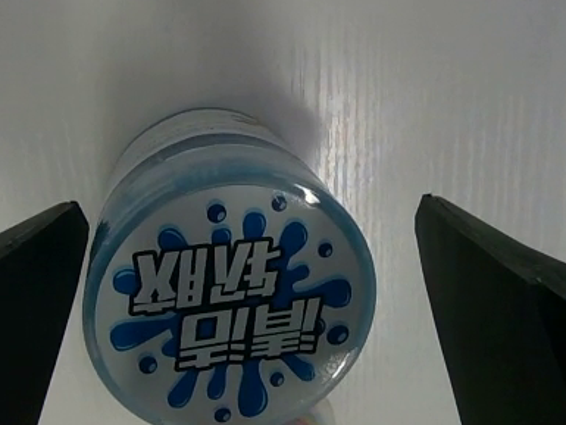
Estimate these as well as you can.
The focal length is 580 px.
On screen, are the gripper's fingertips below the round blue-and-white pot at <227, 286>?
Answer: no
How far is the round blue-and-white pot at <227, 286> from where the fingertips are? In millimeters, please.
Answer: 30
